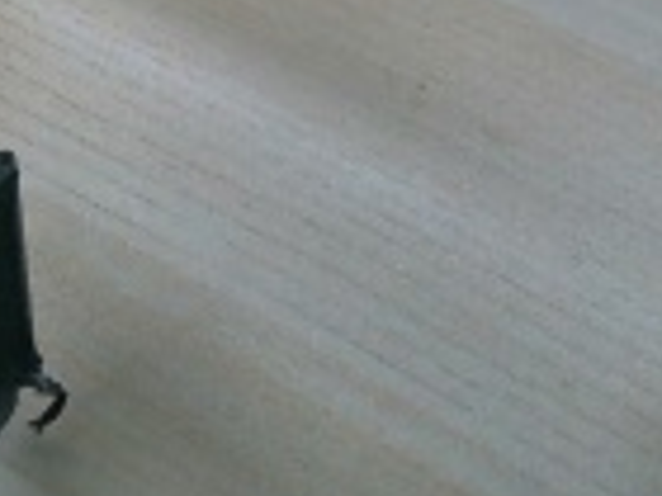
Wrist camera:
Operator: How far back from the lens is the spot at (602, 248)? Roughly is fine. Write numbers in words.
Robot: Twelve centimetres
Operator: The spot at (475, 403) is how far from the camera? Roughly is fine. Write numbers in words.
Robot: Eleven centimetres
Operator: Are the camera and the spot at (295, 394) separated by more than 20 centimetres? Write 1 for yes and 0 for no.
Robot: 0
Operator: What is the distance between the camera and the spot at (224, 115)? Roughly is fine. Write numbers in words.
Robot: Twelve centimetres
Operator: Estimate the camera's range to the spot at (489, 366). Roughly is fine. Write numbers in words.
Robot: Eleven centimetres
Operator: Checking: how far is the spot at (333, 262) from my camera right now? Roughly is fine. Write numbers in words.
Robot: Twelve centimetres
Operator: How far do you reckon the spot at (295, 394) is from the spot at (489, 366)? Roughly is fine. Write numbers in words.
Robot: Two centimetres
